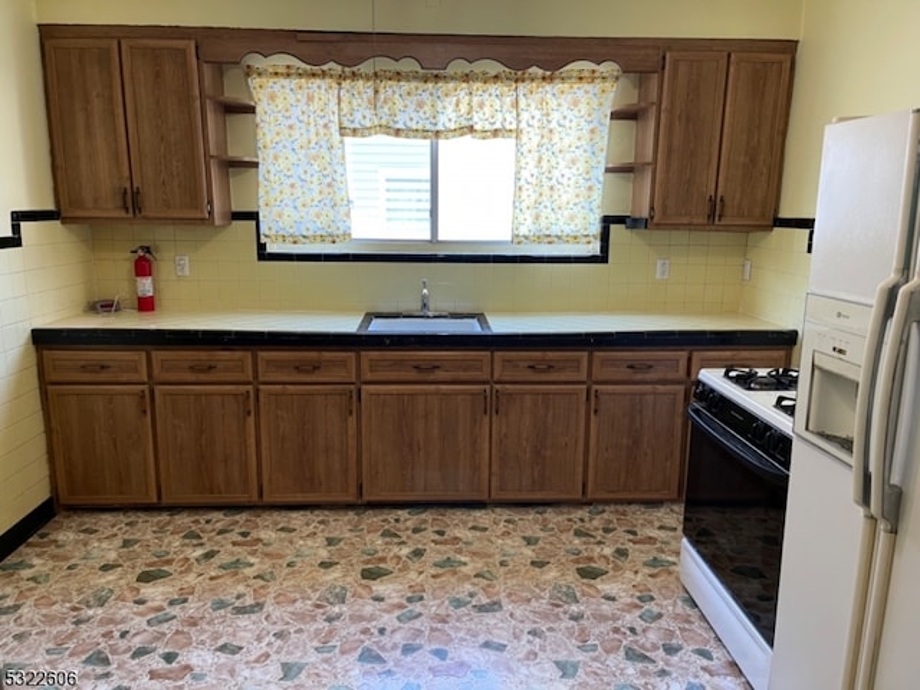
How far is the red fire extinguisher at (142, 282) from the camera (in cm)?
349.0
